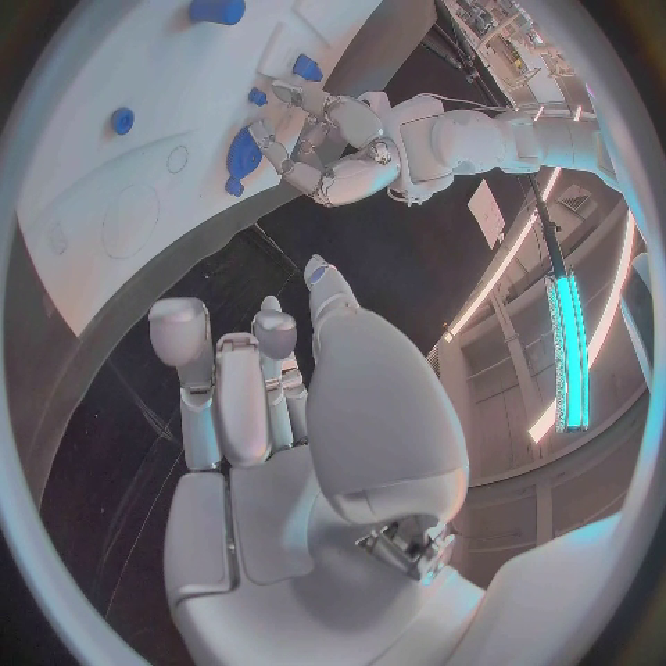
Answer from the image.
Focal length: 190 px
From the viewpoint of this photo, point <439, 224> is 0.86 m away.
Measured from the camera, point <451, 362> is 1.98 m away.
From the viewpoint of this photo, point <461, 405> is 1.79 m away.
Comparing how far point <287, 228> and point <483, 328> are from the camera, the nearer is point <287, 228>.
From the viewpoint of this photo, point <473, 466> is 1.55 m away.
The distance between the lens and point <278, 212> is 0.89 m.
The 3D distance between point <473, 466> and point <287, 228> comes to 2.63 m.
